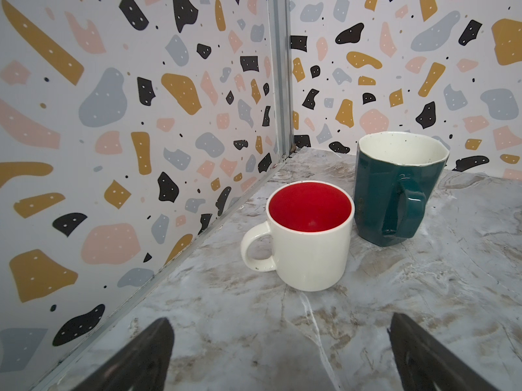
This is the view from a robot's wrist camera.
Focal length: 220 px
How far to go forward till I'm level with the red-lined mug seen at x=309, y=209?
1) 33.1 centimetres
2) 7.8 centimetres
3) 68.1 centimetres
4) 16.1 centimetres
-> 4)
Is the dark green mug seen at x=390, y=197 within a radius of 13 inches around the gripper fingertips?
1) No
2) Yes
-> 2)
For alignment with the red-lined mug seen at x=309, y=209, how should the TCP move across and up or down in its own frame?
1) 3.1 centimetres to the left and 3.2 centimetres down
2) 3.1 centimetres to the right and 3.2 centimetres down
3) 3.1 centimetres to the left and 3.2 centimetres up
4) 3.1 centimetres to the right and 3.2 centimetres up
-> 2)
